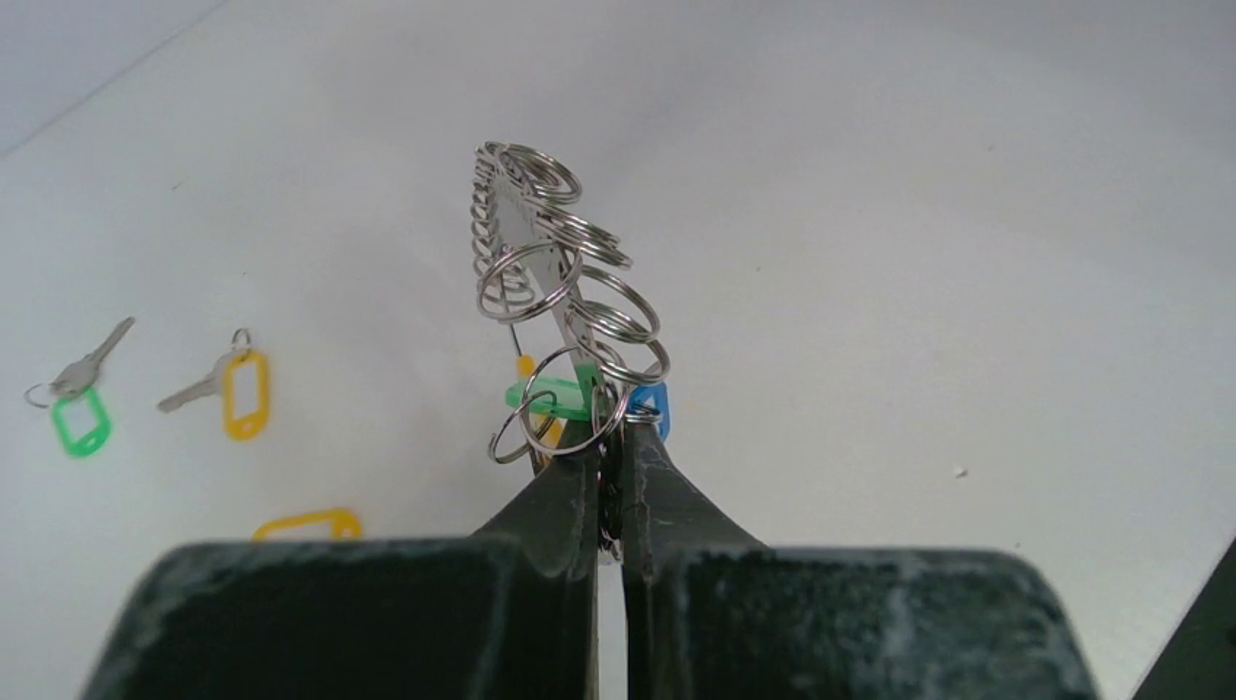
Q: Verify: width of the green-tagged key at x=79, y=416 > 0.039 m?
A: no
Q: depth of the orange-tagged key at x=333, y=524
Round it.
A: Around 0.26 m.
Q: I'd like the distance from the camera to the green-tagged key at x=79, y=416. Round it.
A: Close to 0.32 m.
